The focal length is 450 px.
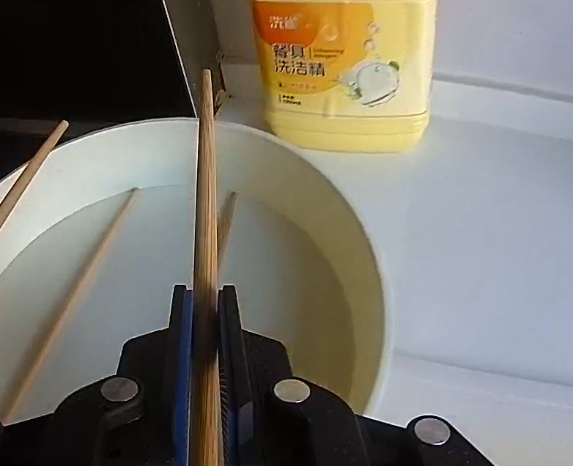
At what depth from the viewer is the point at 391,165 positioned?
36.3 centimetres

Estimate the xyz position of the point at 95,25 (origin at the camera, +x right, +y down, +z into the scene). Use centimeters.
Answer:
(-15.7, -17.6, 32.7)

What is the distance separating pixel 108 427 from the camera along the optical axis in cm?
6.5

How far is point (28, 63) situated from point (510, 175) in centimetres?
46.5

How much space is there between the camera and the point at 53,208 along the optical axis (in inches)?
12.22

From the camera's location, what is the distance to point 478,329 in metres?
0.266

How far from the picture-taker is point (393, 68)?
0.301 metres

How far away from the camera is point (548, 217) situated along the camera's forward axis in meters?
0.316

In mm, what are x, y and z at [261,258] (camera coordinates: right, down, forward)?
(-15, 16, 287)

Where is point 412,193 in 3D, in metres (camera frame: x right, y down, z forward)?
(0.100, -0.030, 0.343)

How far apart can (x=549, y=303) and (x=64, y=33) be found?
44.8 cm

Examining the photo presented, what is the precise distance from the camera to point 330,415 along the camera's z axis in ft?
0.238

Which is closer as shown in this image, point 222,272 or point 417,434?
point 417,434

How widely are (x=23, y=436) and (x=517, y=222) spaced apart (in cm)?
34.1

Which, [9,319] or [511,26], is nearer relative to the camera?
[9,319]

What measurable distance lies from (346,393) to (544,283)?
16.6cm

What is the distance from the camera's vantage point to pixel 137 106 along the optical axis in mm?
393

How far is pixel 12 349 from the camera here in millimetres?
251

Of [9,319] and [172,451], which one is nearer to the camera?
[172,451]

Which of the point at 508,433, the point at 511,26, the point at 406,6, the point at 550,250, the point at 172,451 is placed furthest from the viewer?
the point at 511,26

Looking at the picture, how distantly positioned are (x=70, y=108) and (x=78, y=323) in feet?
0.855

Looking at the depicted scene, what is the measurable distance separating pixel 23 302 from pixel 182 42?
241mm

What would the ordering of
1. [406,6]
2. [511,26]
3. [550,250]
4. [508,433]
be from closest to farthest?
1. [508,433]
2. [406,6]
3. [550,250]
4. [511,26]
